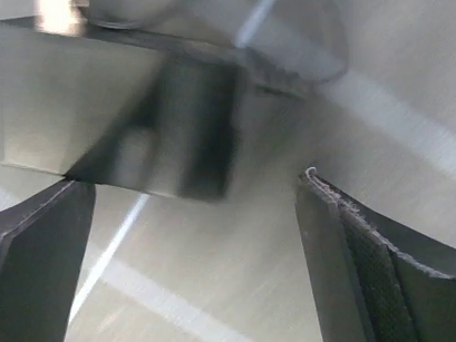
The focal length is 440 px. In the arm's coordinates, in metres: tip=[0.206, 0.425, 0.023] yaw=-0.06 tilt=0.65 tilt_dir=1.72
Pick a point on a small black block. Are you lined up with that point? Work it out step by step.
Small black block: pixel (116, 114)
Spot straight below the gripper: (197, 179)
Error right in the image ≈ -0.018 m
Error up in the image ≈ 0.030 m
Image right, in the arm's axes = (cos(yaw), sin(yaw)) = (cos(-0.06), sin(-0.06)) = (0.998, -0.060)
Image up, in the arm's axes = (-sin(yaw), cos(yaw)) = (0.060, 0.998)
Move = error right × image right + error up × image up = -0.018 × (0.998, -0.060) + 0.030 × (0.060, 0.998) = (-0.016, 0.031) m
Goal = tip + move = (0.206, 0.425) + (-0.016, 0.031) = (0.190, 0.456) m
Distance to move = √((-0.016)² + 0.031²) = 0.035 m
Lined up (within 0.02 m)? 0.035 ≥ 0.02, so no
